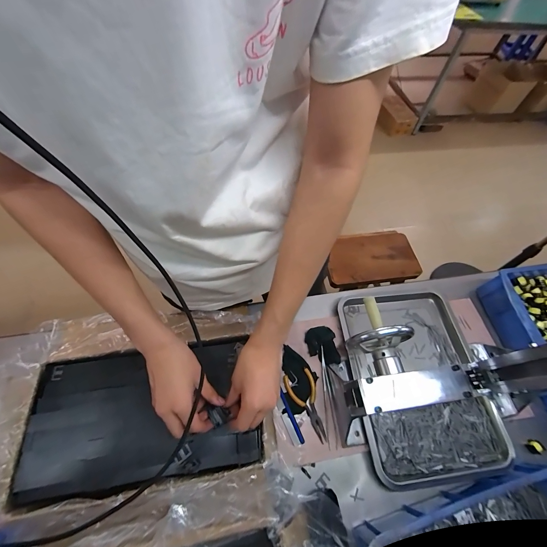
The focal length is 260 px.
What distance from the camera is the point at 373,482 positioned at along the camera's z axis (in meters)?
0.450

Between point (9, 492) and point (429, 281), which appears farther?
point (429, 281)

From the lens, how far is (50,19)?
0.140m

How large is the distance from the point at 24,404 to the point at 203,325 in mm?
298

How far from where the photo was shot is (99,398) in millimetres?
440

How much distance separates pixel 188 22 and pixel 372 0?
4.81 inches

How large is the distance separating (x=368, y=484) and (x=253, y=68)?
0.593 meters

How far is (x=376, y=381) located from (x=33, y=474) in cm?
49.7

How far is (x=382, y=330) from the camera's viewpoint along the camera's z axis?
1.389 feet

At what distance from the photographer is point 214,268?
0.373 metres

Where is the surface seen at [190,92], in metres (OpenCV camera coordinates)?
(-0.055, -0.121, 0.176)

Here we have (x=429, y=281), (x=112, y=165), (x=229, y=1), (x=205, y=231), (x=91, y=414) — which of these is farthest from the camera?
(x=429, y=281)

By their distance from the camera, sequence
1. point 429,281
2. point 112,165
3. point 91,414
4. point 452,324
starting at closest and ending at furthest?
point 112,165 < point 91,414 < point 452,324 < point 429,281

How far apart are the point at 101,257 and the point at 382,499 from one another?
1.870 feet

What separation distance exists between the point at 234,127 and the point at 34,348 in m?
0.520

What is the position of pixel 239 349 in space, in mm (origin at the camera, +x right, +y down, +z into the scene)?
(-64, 141, 491)

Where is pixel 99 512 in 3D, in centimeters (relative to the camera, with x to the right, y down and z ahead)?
(-23.3, 32.1, 35.4)

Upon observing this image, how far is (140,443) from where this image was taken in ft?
1.367

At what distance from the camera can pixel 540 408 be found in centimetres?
52.3

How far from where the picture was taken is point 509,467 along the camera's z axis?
45.2cm

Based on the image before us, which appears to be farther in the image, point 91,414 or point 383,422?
point 383,422

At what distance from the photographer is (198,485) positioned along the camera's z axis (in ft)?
1.244

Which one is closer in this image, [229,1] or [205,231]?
[229,1]
